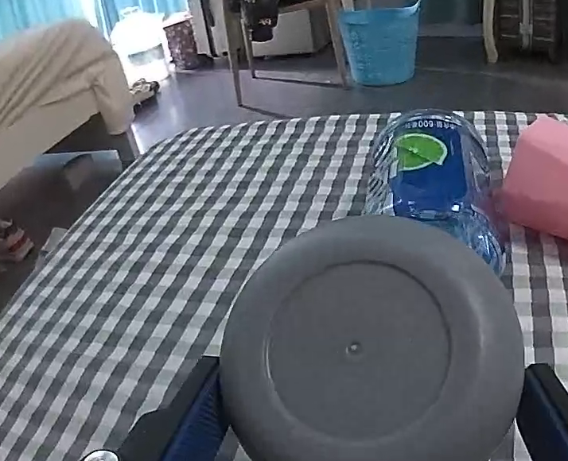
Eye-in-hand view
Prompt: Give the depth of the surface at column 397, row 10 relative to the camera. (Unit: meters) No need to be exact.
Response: 1.86 meters.

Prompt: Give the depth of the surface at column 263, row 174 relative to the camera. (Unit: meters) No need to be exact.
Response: 0.39 meters.

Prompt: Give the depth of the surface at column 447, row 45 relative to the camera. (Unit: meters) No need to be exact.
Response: 2.31 meters.

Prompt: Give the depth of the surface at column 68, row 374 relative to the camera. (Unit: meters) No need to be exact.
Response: 0.25 meters.

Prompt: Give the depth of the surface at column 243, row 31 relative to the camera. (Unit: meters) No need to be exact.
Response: 2.17 meters.

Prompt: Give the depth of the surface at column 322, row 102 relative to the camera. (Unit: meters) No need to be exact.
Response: 1.95 meters.

